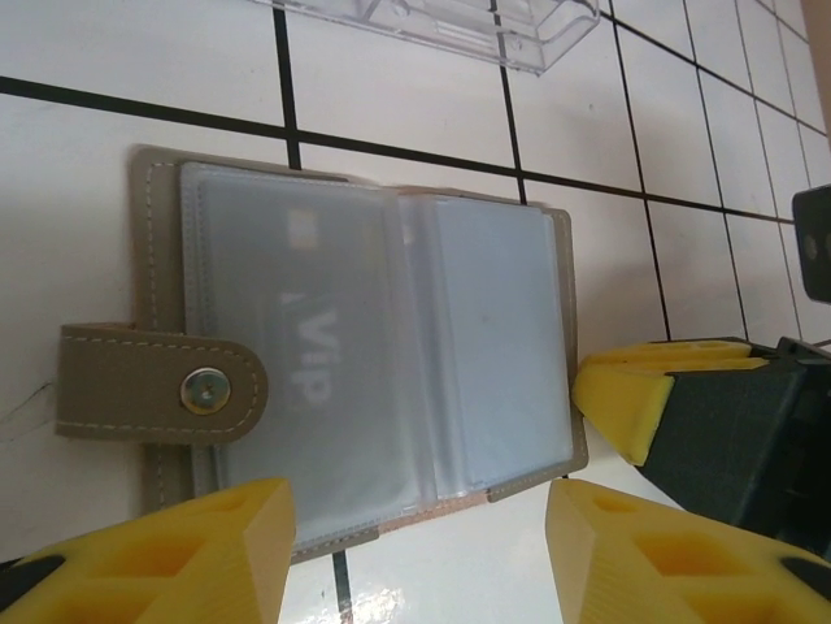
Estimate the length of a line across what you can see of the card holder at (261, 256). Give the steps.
Real span ≈ 10.6 cm
Opposite edges: (302, 559), (355, 180)
Span in pixels = √((355 - 302)² + (559 - 180)²) = 383 px
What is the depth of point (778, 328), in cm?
35.8
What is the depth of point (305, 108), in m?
0.153
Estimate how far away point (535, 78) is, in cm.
22.5
